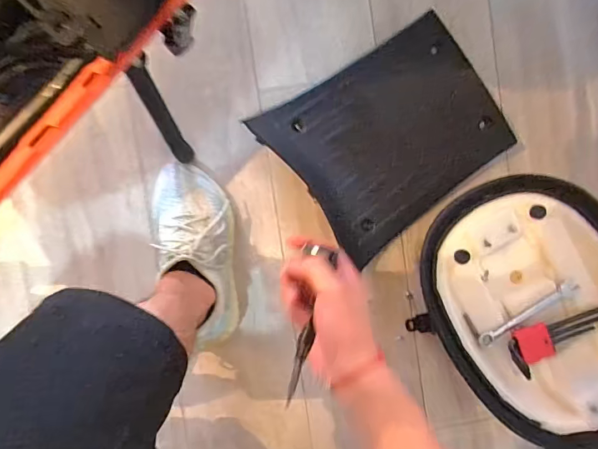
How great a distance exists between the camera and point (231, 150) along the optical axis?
67.2 centimetres

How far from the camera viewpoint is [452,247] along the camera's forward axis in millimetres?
623

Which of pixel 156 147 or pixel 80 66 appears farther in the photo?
pixel 156 147

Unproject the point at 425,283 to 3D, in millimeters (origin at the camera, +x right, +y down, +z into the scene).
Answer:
(193, 91, 638)

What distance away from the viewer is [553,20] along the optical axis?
2.095 ft

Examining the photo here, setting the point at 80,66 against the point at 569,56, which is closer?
the point at 80,66

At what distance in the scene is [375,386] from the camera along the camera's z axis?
0.33m

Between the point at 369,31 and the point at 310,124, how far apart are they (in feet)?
0.57

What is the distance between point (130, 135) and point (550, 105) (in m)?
0.68

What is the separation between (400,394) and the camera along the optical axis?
0.33 metres

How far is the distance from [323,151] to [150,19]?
324 millimetres

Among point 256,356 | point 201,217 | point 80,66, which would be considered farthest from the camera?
point 256,356

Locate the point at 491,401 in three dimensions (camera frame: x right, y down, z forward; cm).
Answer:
(27.3, 25.1, 59.1)

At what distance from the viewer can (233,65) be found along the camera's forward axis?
2.182 feet

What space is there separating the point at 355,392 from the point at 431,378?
1.451 ft

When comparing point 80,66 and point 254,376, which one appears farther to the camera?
point 254,376

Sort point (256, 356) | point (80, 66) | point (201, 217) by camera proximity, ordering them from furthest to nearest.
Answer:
point (256, 356) > point (201, 217) > point (80, 66)

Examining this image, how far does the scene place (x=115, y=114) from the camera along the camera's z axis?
649 millimetres

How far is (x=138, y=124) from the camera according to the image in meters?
0.65

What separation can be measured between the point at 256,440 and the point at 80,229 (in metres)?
0.44

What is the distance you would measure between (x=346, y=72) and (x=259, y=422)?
586mm

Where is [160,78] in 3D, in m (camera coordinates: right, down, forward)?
(-0.218, -0.229, 0.667)

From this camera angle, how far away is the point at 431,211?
0.69 meters
